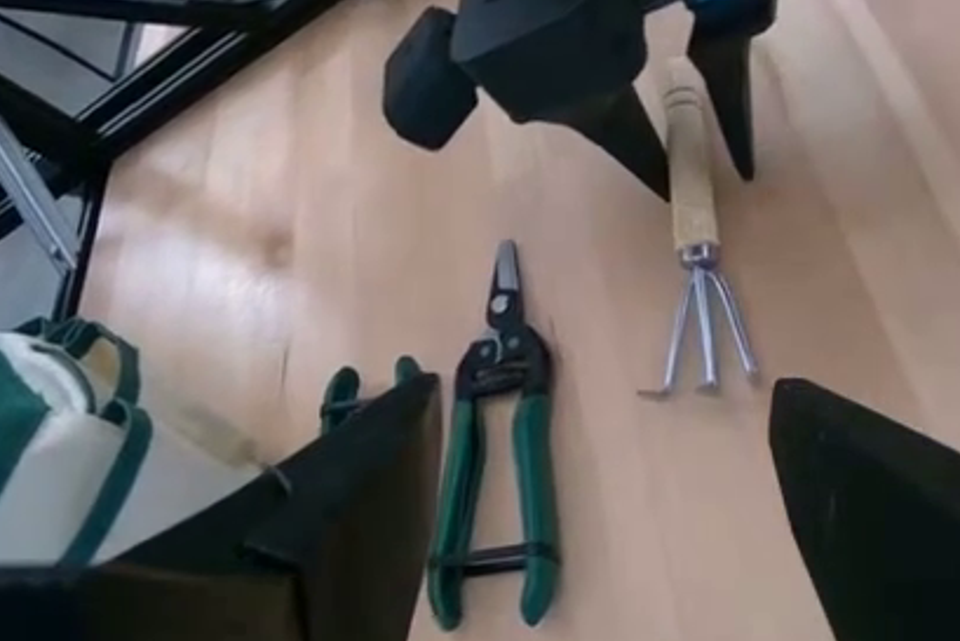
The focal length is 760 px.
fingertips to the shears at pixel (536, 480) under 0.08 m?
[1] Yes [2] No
[2] No
